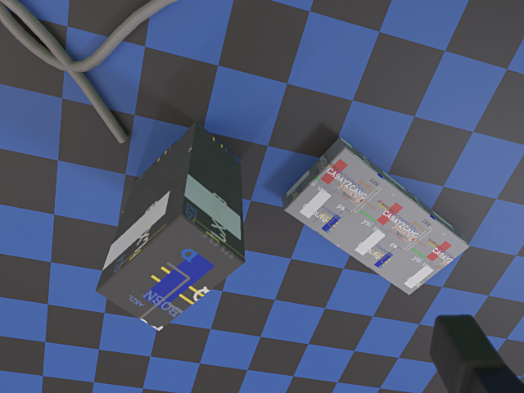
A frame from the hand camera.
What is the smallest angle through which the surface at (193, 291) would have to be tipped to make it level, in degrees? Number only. 0
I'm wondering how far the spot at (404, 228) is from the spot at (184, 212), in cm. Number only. 18.3
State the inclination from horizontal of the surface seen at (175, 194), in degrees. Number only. 90
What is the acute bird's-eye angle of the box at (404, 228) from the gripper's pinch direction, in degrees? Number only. 40
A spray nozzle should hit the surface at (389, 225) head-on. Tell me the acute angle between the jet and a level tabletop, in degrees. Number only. 90
